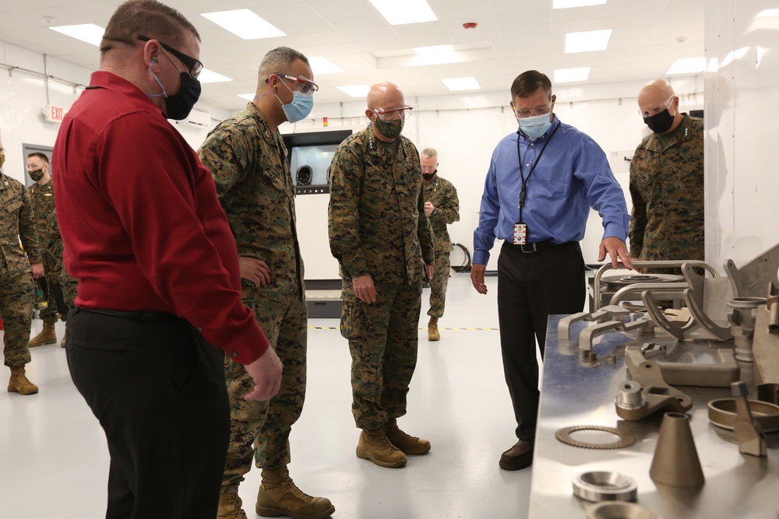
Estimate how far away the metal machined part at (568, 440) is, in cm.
95.9
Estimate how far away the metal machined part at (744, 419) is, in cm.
87.2
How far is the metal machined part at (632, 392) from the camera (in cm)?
102.0
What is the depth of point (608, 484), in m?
0.776
